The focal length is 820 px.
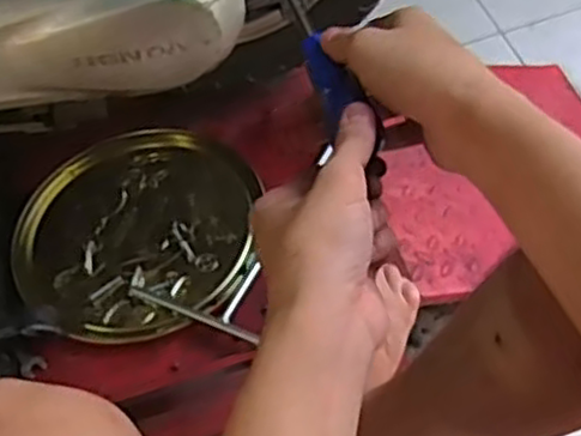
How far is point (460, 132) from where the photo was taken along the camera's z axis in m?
0.393

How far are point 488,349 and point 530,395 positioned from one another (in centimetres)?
3.8

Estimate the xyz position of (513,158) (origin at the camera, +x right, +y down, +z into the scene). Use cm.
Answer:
(10.1, -2.7, 37.1)

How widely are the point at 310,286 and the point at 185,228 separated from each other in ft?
1.705

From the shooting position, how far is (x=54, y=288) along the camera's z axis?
2.767 ft

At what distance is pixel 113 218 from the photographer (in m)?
0.885

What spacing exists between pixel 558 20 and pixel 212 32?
95.6 cm

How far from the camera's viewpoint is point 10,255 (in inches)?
34.58

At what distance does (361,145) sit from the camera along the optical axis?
1.322 feet

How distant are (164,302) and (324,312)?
48.0 centimetres

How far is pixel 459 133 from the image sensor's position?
395mm

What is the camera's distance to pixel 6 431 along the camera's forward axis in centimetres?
33.7

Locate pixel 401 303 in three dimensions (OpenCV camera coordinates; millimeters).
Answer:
(102, 78, 750)

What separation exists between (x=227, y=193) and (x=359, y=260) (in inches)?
20.88

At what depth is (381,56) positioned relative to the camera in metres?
0.411

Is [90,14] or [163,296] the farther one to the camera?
[163,296]

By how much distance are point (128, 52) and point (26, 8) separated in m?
0.079

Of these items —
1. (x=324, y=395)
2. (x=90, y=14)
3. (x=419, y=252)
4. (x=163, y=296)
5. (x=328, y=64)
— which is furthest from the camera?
(x=419, y=252)

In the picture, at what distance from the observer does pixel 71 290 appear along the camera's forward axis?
2.755 ft

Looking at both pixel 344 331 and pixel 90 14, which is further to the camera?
pixel 90 14

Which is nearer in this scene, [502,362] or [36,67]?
[502,362]

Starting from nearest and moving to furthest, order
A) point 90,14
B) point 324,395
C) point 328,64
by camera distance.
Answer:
1. point 324,395
2. point 328,64
3. point 90,14

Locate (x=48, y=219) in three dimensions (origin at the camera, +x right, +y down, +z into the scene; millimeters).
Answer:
(-261, 2, 901)
